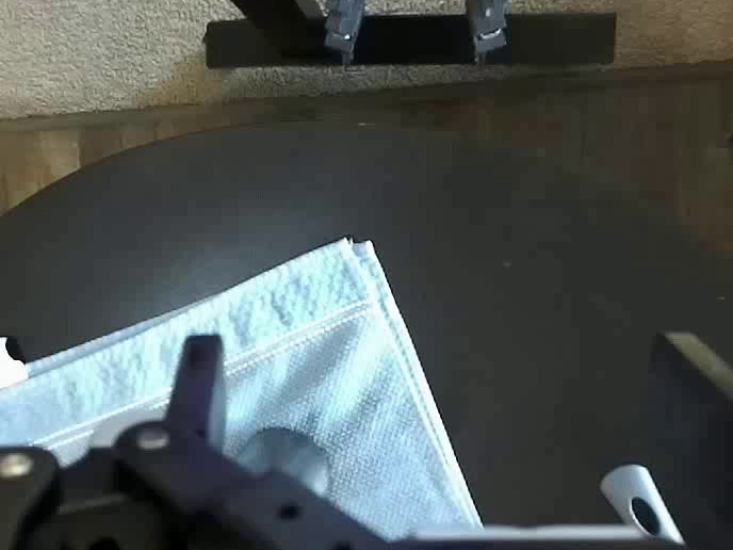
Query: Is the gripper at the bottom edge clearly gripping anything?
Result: No, it doesn't clearly appear to be gripping anything.
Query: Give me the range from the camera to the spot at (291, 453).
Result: roughly 622 mm
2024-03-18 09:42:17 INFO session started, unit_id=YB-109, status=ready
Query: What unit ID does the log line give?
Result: YB-109
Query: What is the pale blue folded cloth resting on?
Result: a dark rounded tabletop
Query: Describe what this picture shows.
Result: A folded light blue cloth lies on a dark rounded table, with black gripper parts along the bottom, a pale tube-like object at the lower right, and carpet and wood flooring beyond the table.
